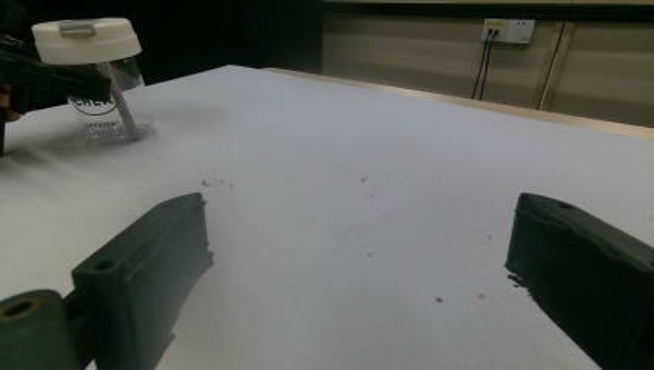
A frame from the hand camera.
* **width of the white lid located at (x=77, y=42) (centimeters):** 3.6
